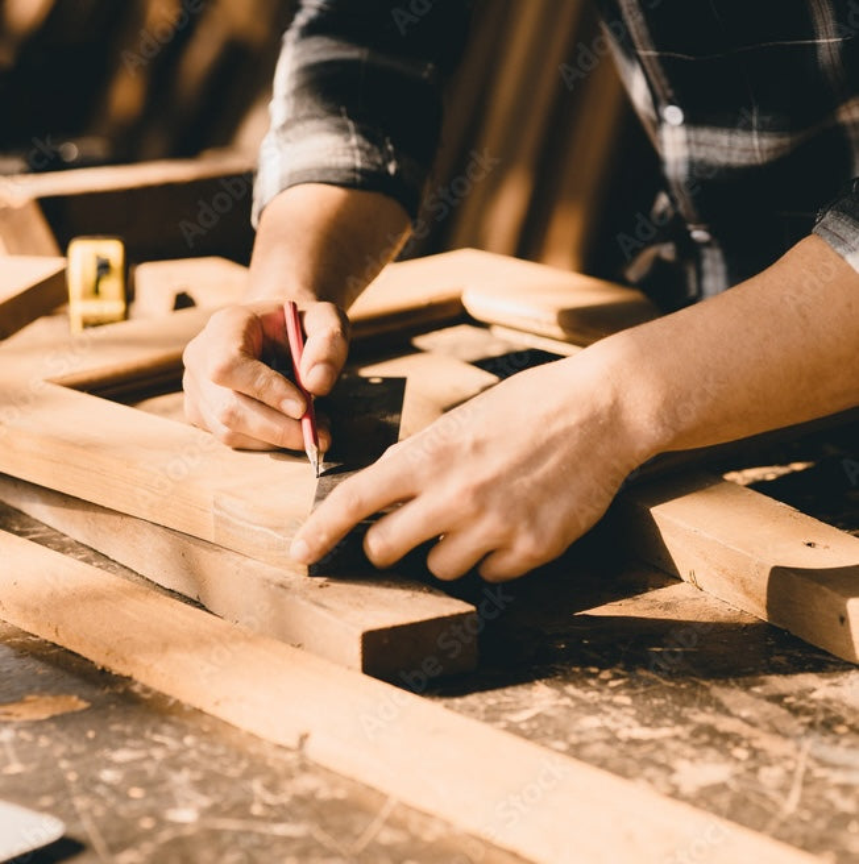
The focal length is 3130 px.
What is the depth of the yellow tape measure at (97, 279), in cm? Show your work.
Edges: (94, 237), (99, 326)
True span ≈ 5.9 cm
Span in the image = √((99 − 94)² + (326 − 237)²) = 89 px
Depth = focal length × true span / span in the image = 3130 × 5.9 / 89 = 207.5 cm
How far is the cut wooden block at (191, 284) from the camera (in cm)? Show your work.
Edges: (133, 291), (246, 279)
True span ≈ 7.7 cm
Span in the image = √((246 − 133)² + (291 − 279)²) = 114 px
Depth = focal length × true span / span in the image = 3130 × 7.7 / 114 = 211.4 cm
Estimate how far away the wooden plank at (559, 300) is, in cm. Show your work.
Edges: (474, 279), (647, 321)
True span ≈ 10.9 cm
Span in the image = √((647 − 474)² + (321 − 279)²) = 178 px
Depth = focal length × true span / span in the image = 3130 × 10.9 / 178 = 191.7 cm
